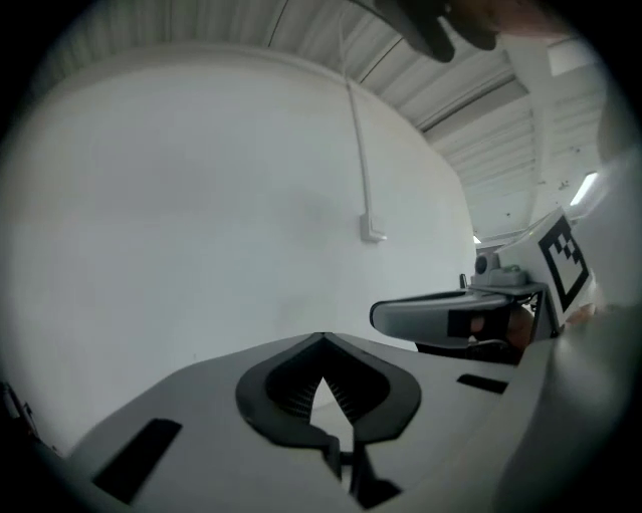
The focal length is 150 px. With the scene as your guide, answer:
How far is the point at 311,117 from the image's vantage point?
472 mm

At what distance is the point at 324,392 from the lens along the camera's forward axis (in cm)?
36.5

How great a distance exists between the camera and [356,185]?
0.52 meters

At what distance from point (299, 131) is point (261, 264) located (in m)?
0.47

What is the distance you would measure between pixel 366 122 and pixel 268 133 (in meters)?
0.56

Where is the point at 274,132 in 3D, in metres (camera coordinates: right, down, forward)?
(-0.150, -0.404, 0.399)

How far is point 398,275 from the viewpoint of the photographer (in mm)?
565

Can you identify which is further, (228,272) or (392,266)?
(392,266)

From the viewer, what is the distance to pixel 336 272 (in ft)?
1.44

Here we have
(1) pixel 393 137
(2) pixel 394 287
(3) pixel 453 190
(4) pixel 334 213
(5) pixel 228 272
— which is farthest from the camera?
(3) pixel 453 190

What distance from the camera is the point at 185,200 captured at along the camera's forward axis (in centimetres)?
28.0

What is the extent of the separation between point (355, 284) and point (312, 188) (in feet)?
1.07

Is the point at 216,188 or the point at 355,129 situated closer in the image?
the point at 216,188

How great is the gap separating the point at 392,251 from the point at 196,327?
0.66 m

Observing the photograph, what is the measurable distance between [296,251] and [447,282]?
0.99 m

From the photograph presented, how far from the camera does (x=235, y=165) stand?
34.0cm

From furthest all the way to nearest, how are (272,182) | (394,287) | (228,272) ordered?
(394,287) > (272,182) > (228,272)

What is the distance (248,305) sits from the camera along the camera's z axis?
325 mm

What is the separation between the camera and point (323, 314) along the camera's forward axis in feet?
1.32

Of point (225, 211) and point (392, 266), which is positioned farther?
point (392, 266)

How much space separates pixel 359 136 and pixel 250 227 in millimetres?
636

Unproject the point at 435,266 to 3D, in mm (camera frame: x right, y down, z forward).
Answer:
(646, 57, 737)

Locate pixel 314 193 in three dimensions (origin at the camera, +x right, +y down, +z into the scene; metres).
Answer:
(-0.018, -0.192, 0.438)
